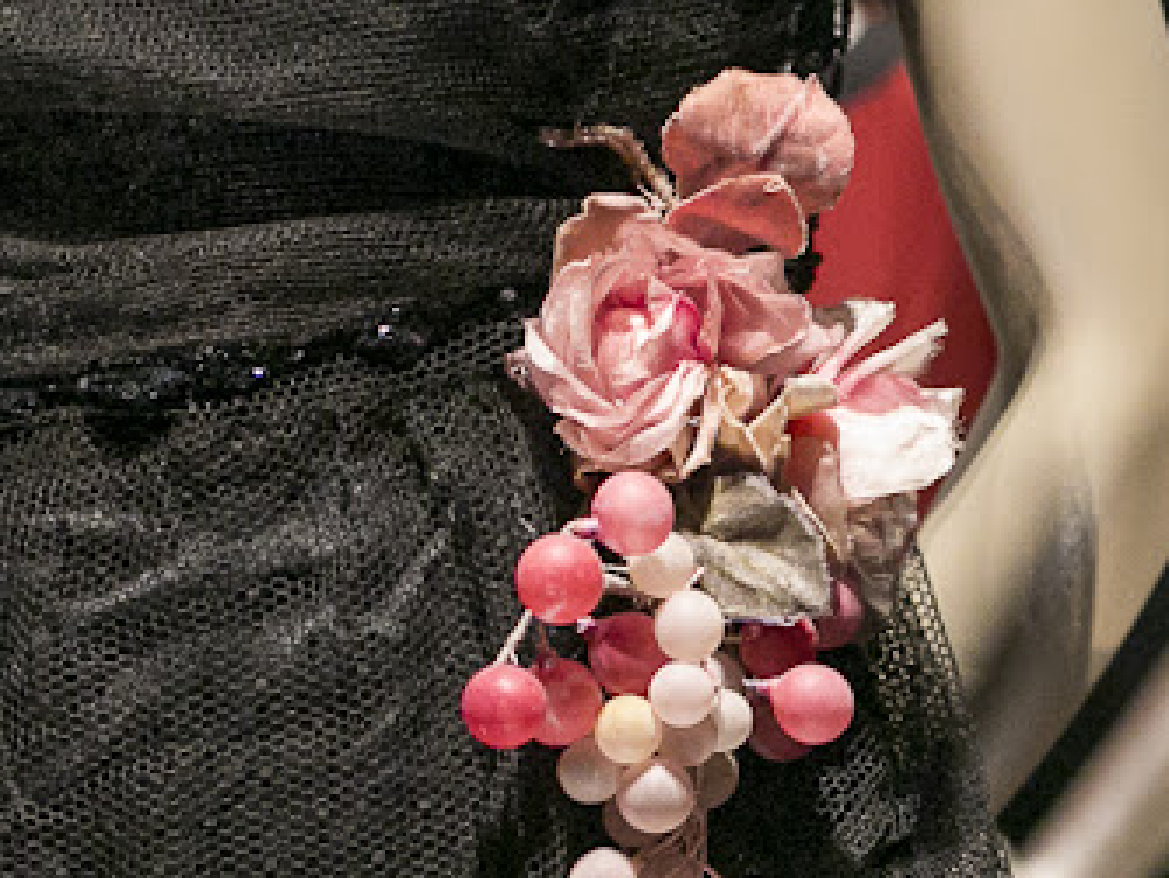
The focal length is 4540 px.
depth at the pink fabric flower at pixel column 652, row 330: 113 cm
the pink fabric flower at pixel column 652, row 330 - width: 7 cm
